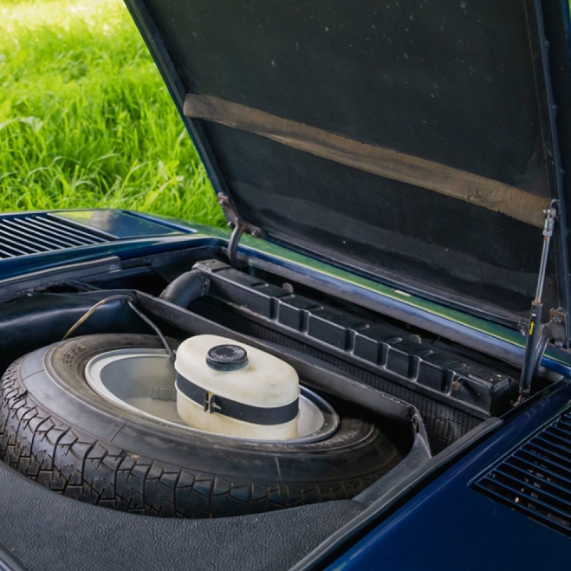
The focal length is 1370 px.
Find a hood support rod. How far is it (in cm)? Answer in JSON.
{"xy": [536, 313], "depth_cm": 214.5}
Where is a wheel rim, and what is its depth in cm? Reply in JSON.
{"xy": [160, 399], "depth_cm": 225.7}
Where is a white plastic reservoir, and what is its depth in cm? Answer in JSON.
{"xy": [236, 390], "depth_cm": 202.5}
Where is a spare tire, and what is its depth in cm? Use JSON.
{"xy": [161, 450], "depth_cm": 189.8}
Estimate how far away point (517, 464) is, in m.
1.990
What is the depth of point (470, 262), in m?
2.318
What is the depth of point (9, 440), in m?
1.980
